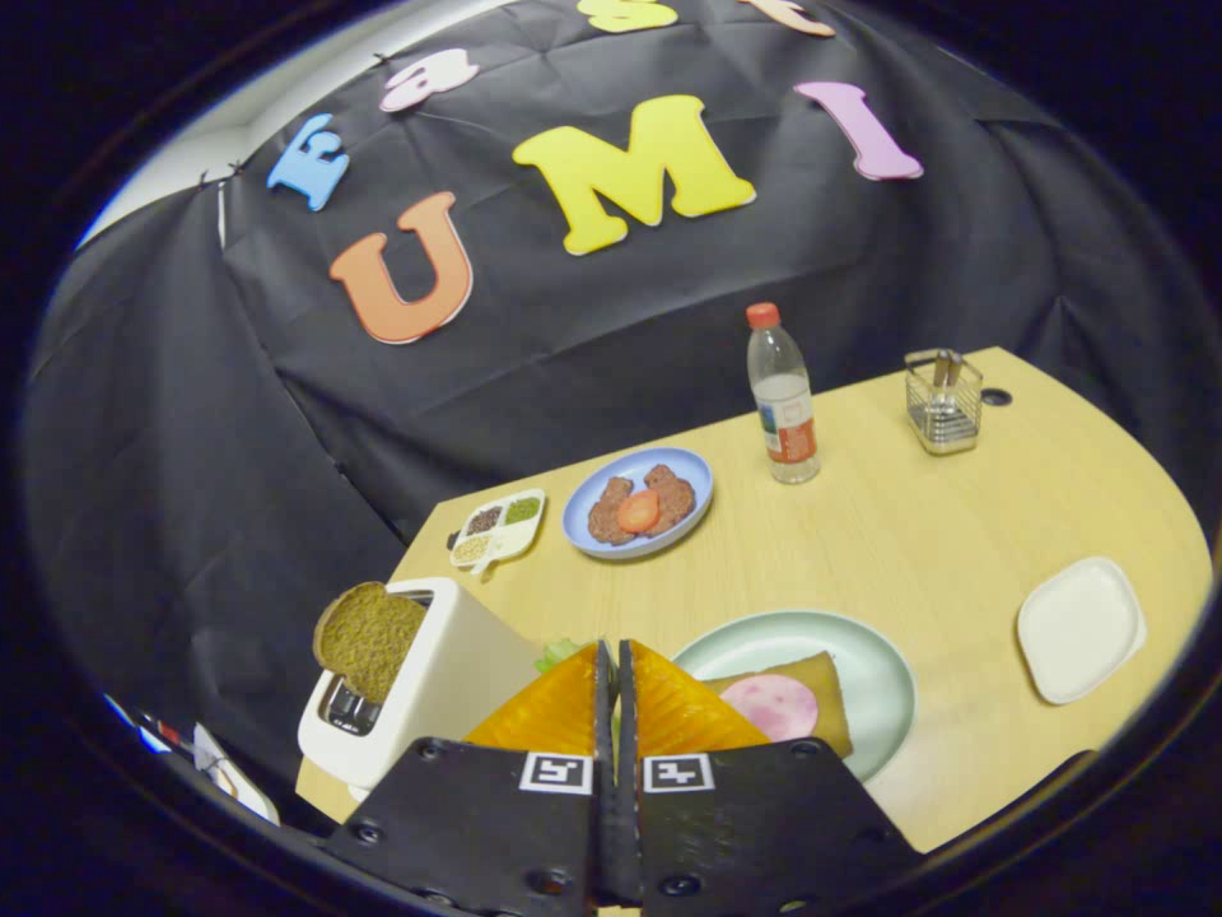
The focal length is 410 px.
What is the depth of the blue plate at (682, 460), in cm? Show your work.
True span ≈ 21.3 cm
Edges: (569, 539), (709, 469)
Apparent span = √((709 - 569)² + (539 - 469)²) = 157 px
Depth = focal length · true span / apparent span = 410 · 21.3 / 157 = 55.6 cm
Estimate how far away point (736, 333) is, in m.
0.697
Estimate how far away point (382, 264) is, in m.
0.635
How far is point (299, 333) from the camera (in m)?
0.654
